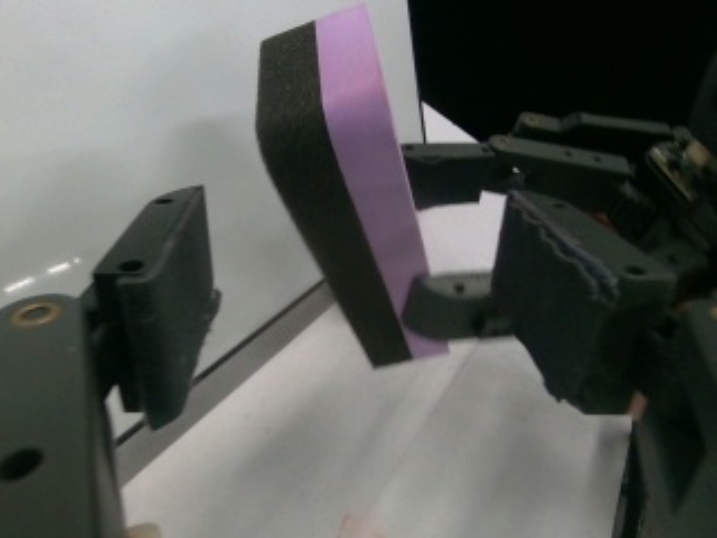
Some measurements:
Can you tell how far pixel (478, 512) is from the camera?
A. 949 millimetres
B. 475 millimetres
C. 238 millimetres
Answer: C
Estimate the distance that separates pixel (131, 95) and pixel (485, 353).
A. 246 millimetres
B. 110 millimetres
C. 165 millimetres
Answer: A
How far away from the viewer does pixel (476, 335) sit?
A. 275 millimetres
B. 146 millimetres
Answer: B
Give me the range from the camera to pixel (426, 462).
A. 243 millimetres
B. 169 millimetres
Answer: A
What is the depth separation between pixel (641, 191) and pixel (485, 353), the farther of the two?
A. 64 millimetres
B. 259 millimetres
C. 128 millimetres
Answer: C
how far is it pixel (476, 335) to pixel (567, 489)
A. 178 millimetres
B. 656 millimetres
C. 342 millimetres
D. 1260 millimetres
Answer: A
